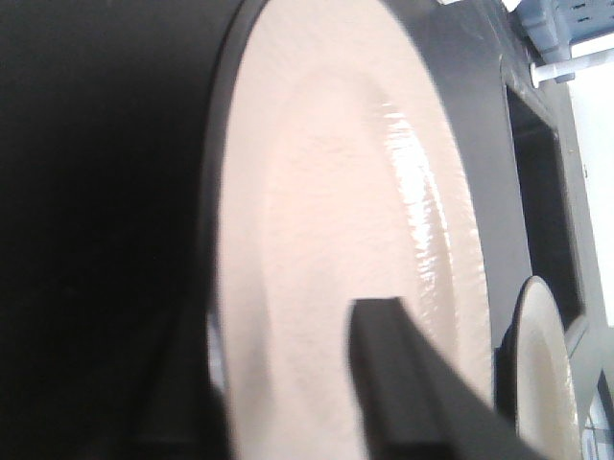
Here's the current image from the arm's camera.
Prompt: How far back from the lens is the spot at (336, 316), in millimetres? Reply in plain English.
Response: The range from the camera to the spot at (336, 316) is 165 mm.

Prompt: depth of the spot at (583, 24)
(Unit: millimetres) Reply in plain English.
Response: In this image, the depth of the spot at (583, 24) is roughly 876 mm.

Prompt: Pick the nearer of the spot at (368, 389) and the spot at (142, 88). Reply in plain English.
Response: Out of the spot at (368, 389) and the spot at (142, 88), closest to the camera is the spot at (368, 389).

Prompt: Depth to the spot at (153, 44), please. (Unit: millimetres) Reply in plain English.
Response: The spot at (153, 44) is at a depth of 141 mm.

Prompt: What's the distance to the spot at (276, 88) from the camera position, in millimetres? Reply in plain English.
Response: The spot at (276, 88) lies at roughly 137 mm from the camera.

Prompt: Looking at this photo, what's the depth of the spot at (124, 136), in millimetres? Reply in plain English.
Response: Along the camera's viewing axis, the spot at (124, 136) is 130 mm out.

Prompt: What's the as-the-crow-flies distance from the spot at (368, 389) to the spot at (153, 44), in millimetres? Reply in plain English.
Response: The actual distance between the spot at (368, 389) and the spot at (153, 44) is close to 114 mm.

